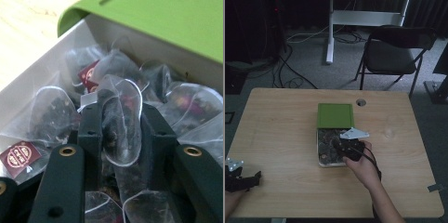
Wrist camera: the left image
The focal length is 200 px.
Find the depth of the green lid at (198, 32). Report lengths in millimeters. ~123 mm
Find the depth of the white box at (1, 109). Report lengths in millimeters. ~115 mm
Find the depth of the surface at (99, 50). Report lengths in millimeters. ~161 mm
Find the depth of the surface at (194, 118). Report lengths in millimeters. ~110 mm
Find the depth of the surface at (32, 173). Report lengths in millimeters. ~101 mm
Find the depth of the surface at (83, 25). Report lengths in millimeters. ~148 mm
